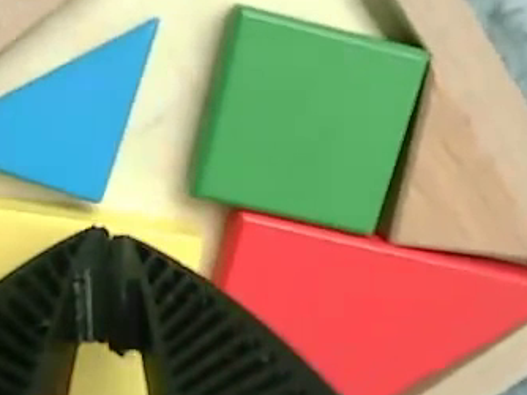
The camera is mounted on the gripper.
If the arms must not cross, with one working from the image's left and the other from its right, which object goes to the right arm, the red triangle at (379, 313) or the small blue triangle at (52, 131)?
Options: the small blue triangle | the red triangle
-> the red triangle
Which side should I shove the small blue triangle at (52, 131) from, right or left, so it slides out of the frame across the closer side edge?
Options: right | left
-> right
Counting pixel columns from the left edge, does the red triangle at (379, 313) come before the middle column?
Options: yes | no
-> no
